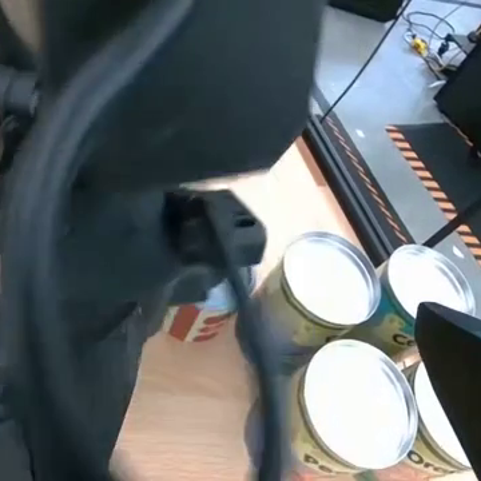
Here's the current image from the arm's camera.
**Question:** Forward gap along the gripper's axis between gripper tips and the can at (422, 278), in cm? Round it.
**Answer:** The can at (422, 278): 18 cm.

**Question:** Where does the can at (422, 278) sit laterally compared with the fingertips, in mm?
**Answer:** That's 113 mm to the right.

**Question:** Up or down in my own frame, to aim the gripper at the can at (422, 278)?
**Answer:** The gripper should go down.

